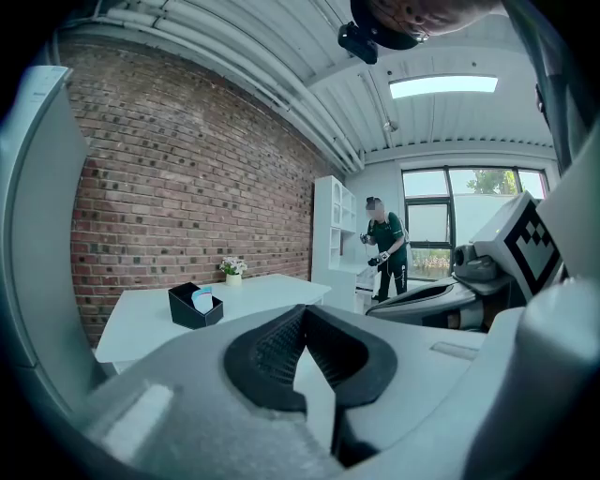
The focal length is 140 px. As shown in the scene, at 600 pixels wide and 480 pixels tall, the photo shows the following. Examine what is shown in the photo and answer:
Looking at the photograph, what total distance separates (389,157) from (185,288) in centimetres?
322.3

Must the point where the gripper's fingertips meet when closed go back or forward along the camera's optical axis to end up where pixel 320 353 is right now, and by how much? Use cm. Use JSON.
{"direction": "back", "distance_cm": 3.0}

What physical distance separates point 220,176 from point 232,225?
37.9 cm

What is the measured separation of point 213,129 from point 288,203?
0.975 meters

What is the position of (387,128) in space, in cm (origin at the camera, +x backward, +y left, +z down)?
(-133.7, -107.0, -135.5)

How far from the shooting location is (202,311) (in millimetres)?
386

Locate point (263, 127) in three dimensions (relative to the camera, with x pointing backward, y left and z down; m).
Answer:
(-1.185, 0.376, -1.115)

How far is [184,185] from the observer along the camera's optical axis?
2.389 feet

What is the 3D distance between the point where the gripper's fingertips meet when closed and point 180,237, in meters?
0.991

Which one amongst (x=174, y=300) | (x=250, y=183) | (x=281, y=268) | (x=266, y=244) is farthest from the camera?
(x=281, y=268)

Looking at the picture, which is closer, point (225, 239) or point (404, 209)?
point (225, 239)

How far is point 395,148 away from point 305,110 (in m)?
1.944

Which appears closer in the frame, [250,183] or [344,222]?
[250,183]

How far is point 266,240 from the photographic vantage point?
1.288m

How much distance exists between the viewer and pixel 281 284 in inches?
40.22

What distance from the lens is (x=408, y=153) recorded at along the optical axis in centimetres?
197.1

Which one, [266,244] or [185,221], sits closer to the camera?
[185,221]

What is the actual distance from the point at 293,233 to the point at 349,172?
1.942 m

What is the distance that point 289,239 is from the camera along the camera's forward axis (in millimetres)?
1522

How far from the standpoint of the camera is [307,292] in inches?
34.61

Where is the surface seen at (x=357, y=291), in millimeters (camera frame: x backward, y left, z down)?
(-1434, -614, 584)

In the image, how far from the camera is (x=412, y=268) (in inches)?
91.60

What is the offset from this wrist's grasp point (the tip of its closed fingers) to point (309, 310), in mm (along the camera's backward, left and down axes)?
(15, 2, -1)

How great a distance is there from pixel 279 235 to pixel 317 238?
1.673 ft

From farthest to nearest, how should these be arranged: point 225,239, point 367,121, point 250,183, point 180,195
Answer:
point 367,121 → point 250,183 → point 225,239 → point 180,195

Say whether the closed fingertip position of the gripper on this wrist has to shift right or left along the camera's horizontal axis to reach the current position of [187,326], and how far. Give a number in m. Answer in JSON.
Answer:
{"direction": "left", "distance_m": 0.409}

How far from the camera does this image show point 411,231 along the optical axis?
232.3 cm
